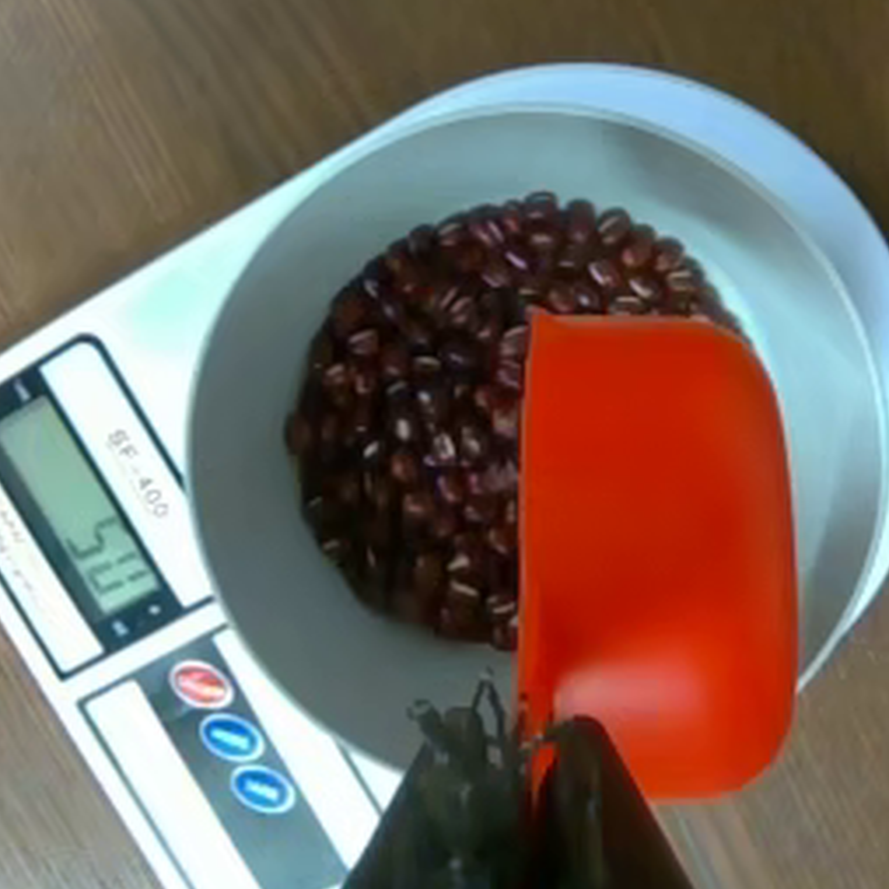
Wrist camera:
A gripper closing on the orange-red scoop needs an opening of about 2.6 centimetres.
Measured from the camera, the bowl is 21.4 centimetres away.
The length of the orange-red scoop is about 4.8 centimetres.
